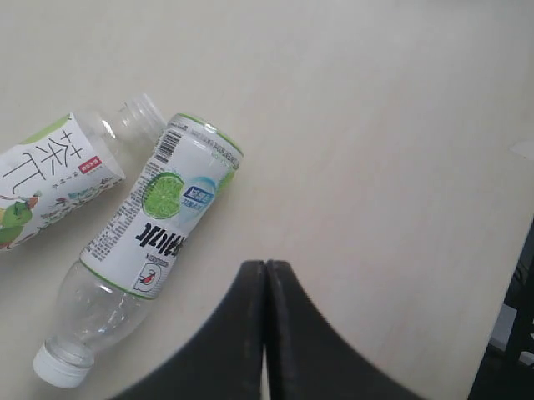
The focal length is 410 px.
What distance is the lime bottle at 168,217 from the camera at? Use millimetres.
310 millimetres or so.
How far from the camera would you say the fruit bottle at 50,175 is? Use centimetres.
It's roughly 31.2 centimetres from the lens.
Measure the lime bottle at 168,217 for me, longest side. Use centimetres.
It comes to about 22.0 centimetres.
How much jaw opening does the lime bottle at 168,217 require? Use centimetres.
Roughly 6.1 centimetres.
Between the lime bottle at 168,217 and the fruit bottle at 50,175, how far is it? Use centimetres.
Roughly 9.4 centimetres in a straight line.
